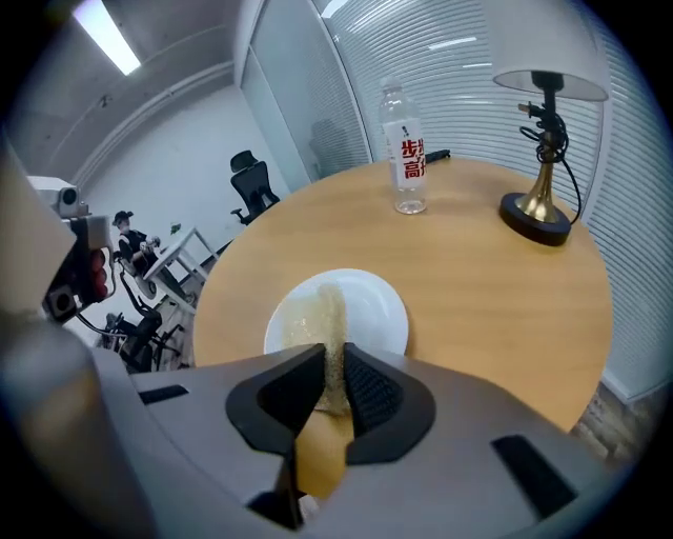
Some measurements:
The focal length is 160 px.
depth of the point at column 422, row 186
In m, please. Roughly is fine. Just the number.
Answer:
0.24
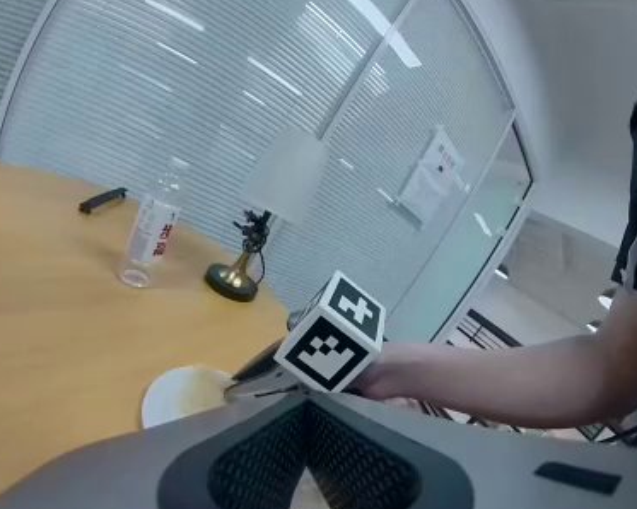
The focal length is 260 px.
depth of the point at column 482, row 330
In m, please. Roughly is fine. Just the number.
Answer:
3.18
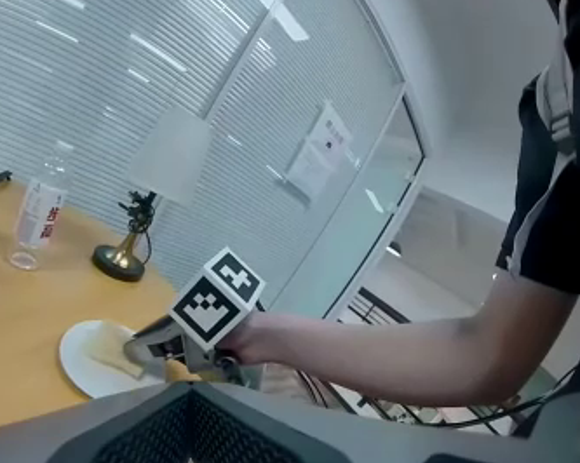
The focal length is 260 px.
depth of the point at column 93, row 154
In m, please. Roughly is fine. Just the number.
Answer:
0.72
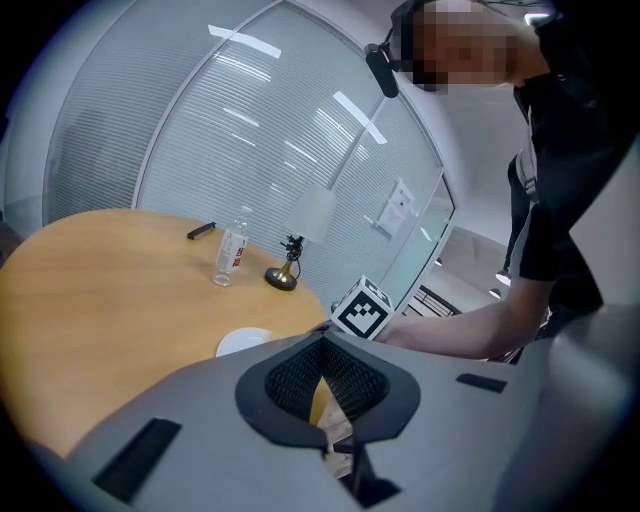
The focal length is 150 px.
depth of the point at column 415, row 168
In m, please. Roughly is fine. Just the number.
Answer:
1.21
